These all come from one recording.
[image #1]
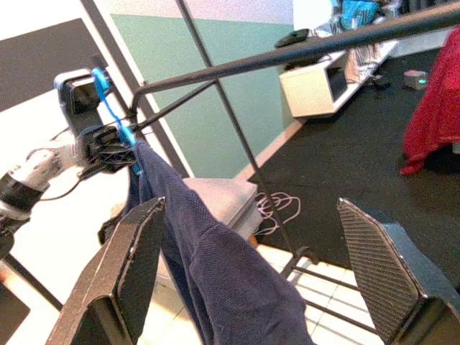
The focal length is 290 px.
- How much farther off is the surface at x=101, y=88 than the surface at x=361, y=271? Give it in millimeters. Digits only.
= 297
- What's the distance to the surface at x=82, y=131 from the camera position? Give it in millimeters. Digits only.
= 405
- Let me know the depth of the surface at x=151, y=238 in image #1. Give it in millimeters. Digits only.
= 90
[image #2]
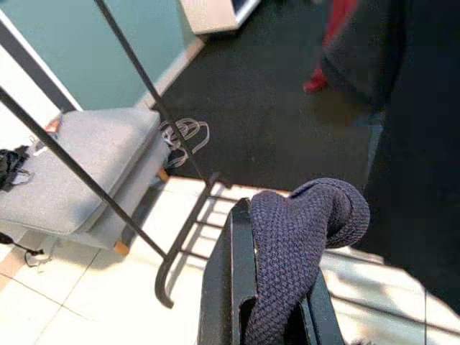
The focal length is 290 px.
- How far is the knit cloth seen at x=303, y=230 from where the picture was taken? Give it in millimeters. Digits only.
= 76
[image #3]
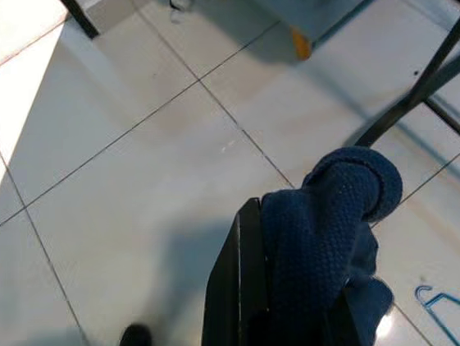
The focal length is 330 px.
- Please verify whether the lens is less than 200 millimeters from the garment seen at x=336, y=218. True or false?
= True.
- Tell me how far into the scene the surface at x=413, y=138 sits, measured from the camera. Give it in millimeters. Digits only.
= 668
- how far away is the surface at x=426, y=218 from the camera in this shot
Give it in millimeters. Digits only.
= 626
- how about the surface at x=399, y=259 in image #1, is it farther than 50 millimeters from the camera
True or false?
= True.
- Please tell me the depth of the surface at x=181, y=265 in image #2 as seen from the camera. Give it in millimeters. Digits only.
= 952
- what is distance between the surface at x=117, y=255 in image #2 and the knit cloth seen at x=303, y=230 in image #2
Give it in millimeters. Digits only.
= 1124
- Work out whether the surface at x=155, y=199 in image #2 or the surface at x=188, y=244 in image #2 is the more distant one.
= surface at x=155, y=199 in image #2
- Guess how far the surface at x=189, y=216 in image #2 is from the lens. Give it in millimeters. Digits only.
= 882
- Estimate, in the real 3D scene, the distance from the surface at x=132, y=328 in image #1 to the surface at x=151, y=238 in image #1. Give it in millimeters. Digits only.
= 25
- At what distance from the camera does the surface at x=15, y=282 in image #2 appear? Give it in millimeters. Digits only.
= 1112
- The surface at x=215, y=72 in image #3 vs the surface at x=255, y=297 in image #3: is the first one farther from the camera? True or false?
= True.
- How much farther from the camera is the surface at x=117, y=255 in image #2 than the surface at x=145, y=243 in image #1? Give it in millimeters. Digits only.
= 982
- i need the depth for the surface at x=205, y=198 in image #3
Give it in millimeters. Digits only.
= 750
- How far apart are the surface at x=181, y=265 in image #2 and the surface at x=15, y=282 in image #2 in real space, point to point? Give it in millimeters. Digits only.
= 693
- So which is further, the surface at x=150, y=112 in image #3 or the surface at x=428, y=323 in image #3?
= surface at x=150, y=112 in image #3
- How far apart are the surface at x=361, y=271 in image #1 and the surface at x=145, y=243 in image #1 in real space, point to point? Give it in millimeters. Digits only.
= 68
